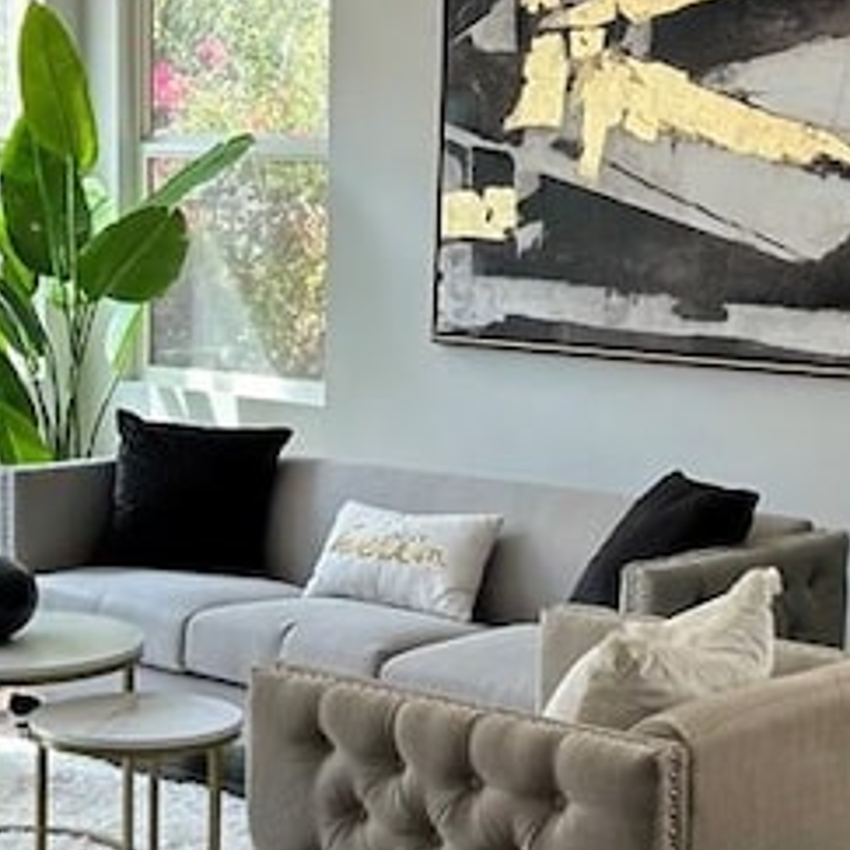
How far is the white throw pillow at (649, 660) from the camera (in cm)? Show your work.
Edge pixels: (544, 710), (777, 620)
True size ≈ 36.4 cm
Apparent size = sqrt((777 - 544)^2 + (710 - 620)^2) = 250 px
Focal length ≈ 2290 px
Distance = focal length * true size / apparent size = 2290 * 36.4 / 250 = 333.4 cm
